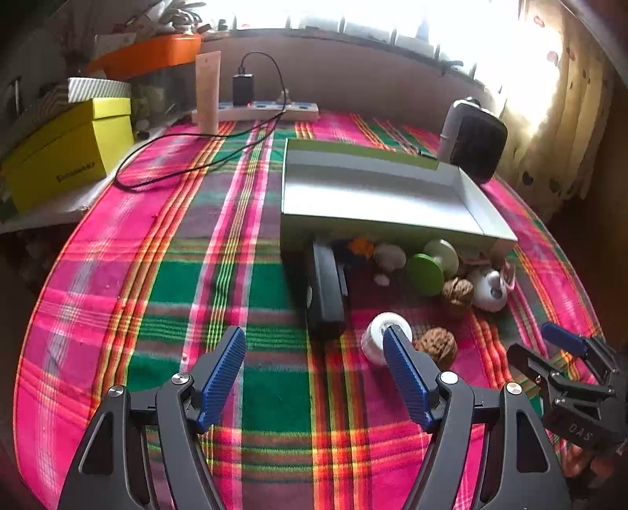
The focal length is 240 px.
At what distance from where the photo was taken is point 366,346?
131mm

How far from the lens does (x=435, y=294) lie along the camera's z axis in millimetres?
159

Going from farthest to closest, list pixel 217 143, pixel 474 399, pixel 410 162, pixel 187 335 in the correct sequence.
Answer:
pixel 217 143 → pixel 410 162 → pixel 187 335 → pixel 474 399

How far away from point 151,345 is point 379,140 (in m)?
0.443

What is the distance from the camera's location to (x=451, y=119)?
275 mm

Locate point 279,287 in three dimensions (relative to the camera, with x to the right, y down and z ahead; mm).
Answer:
(-23, 14, 162)

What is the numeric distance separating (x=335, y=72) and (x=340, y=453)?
0.698 m

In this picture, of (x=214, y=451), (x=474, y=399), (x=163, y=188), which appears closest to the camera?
(x=474, y=399)

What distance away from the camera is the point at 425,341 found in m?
0.127

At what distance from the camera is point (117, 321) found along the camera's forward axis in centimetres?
12.5

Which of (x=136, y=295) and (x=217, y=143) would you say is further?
(x=217, y=143)

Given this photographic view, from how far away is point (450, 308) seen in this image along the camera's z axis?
5.88 inches

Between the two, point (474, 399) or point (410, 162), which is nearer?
point (474, 399)

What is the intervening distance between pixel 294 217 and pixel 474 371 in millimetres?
168

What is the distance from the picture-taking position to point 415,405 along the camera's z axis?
2.81 inches

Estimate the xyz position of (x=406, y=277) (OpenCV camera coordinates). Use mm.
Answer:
(72, 8, 181)

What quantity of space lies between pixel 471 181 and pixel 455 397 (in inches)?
11.53

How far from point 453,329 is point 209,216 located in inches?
8.73

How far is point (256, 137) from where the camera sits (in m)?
0.329

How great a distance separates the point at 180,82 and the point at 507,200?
780mm

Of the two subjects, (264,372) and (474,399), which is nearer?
(474,399)

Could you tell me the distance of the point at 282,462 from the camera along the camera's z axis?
0.092 meters

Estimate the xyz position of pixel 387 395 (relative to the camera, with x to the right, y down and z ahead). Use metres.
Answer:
(0.043, 0.074, 0.121)
